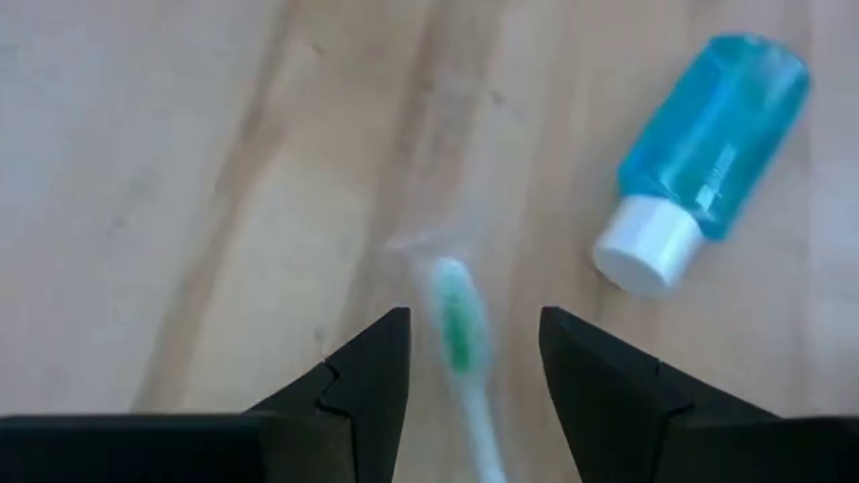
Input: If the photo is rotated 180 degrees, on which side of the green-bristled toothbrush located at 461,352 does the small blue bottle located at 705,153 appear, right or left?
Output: left
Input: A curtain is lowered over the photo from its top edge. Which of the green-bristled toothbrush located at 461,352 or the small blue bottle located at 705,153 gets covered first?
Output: the small blue bottle
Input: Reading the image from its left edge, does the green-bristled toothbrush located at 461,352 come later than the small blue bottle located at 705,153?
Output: no
